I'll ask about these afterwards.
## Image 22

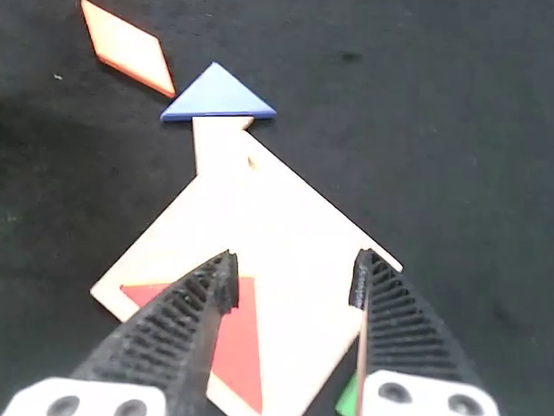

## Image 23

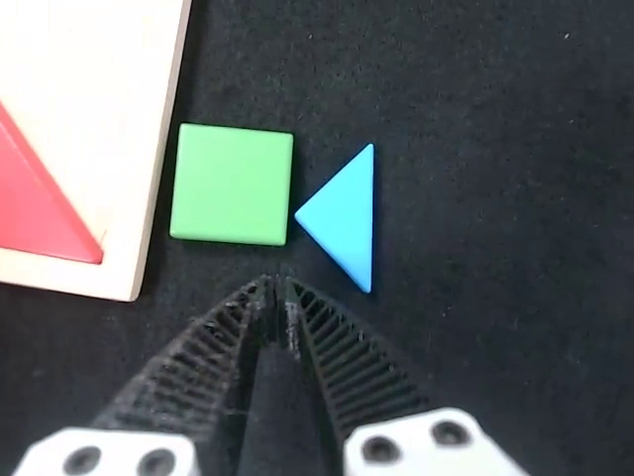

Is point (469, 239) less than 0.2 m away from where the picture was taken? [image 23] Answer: yes
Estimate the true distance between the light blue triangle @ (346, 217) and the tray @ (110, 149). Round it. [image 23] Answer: about 0.08 m
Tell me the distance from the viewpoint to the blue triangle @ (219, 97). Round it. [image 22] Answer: about 0.25 m
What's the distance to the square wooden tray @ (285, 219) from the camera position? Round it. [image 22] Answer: about 0.24 m
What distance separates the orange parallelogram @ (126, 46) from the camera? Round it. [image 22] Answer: about 0.25 m
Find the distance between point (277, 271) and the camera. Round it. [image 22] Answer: about 0.23 m
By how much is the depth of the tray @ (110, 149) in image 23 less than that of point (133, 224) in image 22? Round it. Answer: 0.08 m
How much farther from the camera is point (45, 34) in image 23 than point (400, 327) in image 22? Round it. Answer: 0.06 m
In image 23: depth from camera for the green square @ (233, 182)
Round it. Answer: about 0.15 m
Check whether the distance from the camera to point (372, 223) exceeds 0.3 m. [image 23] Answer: no
